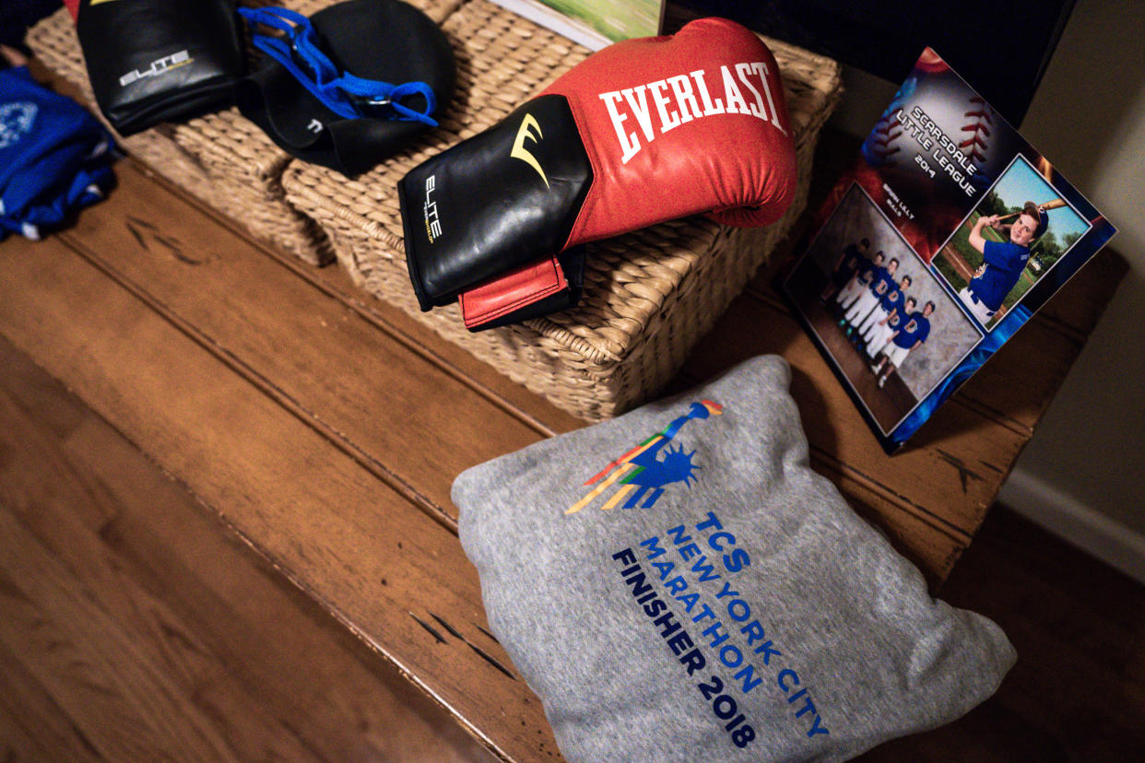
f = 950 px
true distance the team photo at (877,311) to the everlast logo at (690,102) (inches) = 9.0
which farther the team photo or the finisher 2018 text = team photo
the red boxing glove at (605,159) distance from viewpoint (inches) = 24.1
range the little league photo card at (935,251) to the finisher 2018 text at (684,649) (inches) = 12.8
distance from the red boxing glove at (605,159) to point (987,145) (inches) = 9.8
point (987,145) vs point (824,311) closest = point (987,145)
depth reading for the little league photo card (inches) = 26.0
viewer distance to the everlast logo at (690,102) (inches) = 24.1
